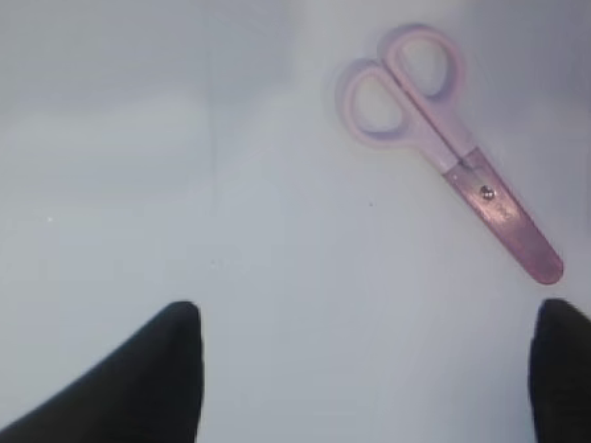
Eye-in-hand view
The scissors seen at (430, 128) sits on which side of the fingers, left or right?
right
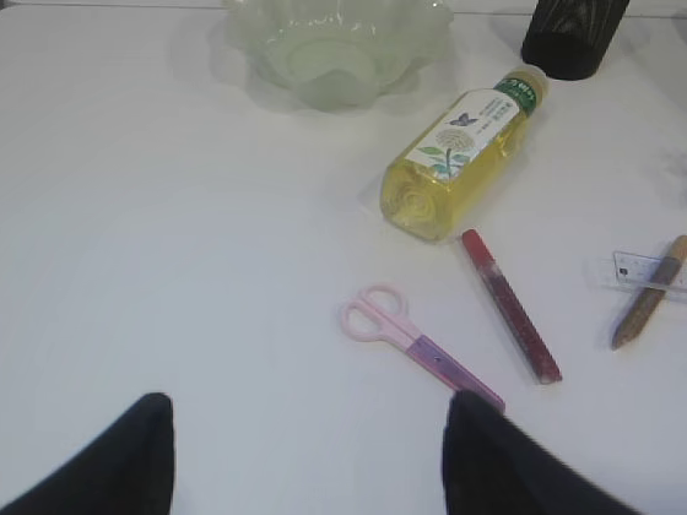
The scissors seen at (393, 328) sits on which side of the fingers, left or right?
right
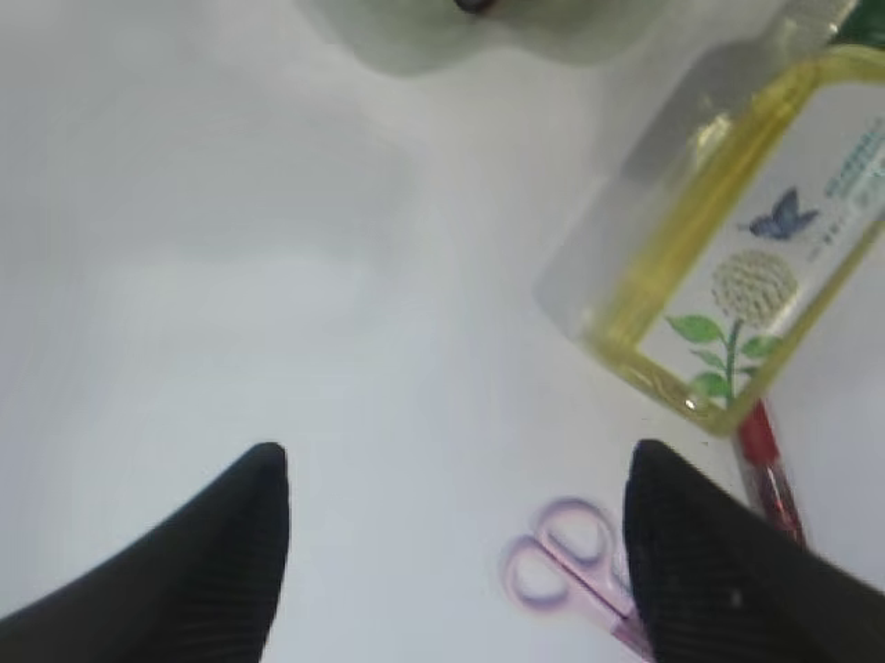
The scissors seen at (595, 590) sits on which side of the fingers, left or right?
right
